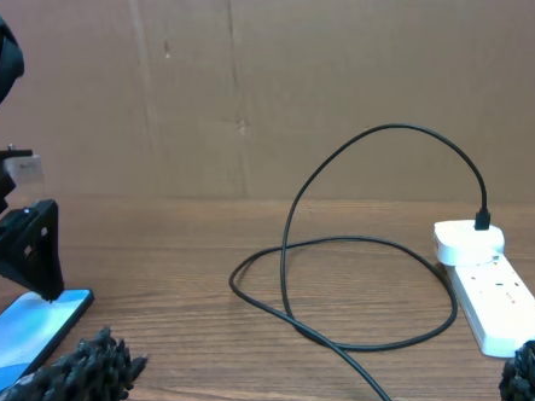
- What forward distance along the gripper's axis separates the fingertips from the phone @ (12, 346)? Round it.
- 7in
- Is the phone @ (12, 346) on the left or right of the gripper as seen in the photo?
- left
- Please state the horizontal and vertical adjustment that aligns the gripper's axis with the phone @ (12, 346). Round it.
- 11in left; 7in down
